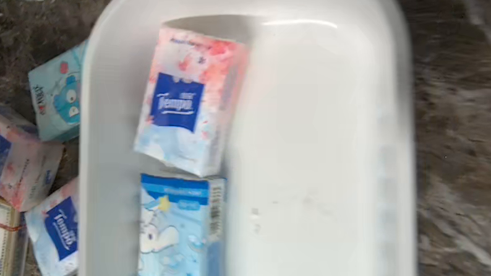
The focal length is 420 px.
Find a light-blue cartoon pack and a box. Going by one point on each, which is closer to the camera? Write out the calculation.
Light-blue cartoon pack: pixel (180, 260), depth ~ 23.7 cm
Box: pixel (10, 159), depth ~ 30.6 cm
Compare the depths: 23.7 < 30.6
Closer: light-blue cartoon pack
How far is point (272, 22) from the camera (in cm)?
25.3
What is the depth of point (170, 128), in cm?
24.5
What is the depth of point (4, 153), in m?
0.308
